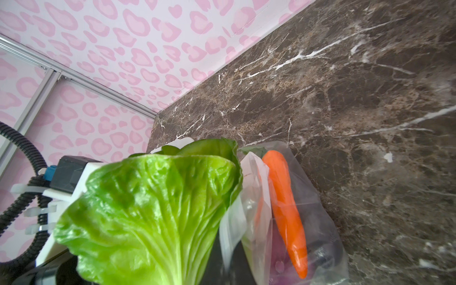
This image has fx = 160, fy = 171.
1. Robot self-check: advance 0.06 m in gripper direction; still short of the orange toy carrot located at (293, 235)? Answer yes or no.
no
2. Could you tell me the side and height adjustment to line the gripper up with the orange toy carrot located at (293, 235)? A rough figure will do.
right 0.07 m, down 0.07 m
